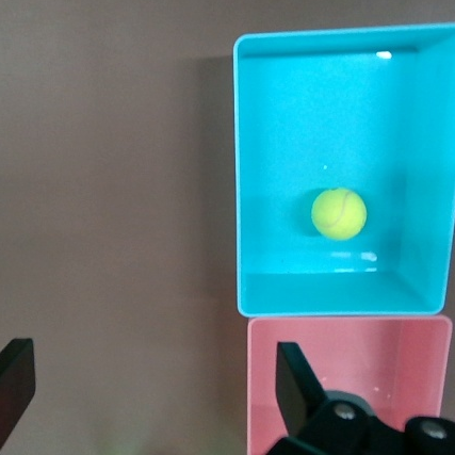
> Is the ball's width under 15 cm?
Yes
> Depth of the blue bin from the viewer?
I'd estimate 54.9 cm.
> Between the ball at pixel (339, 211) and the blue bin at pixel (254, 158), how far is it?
I'd say 12.8 cm.
